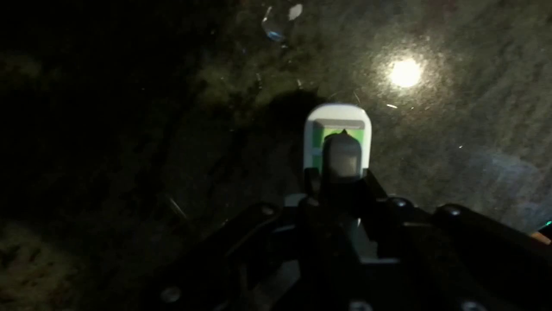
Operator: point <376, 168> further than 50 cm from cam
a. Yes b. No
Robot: b
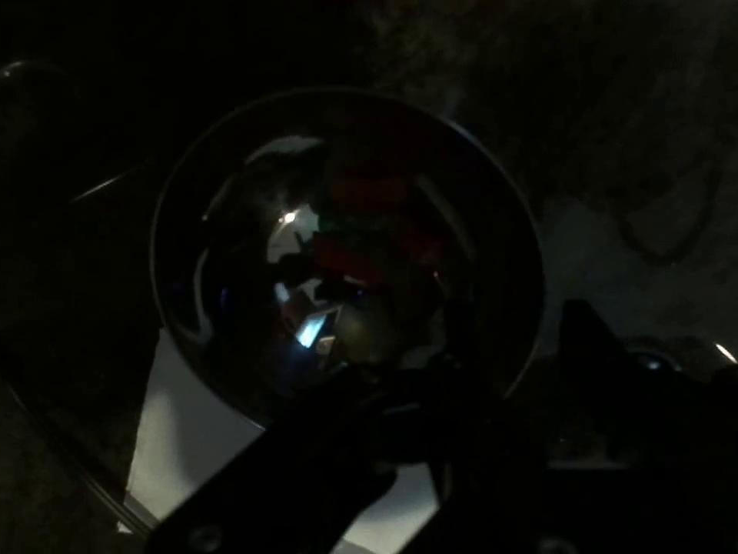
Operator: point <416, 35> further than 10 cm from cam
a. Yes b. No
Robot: a
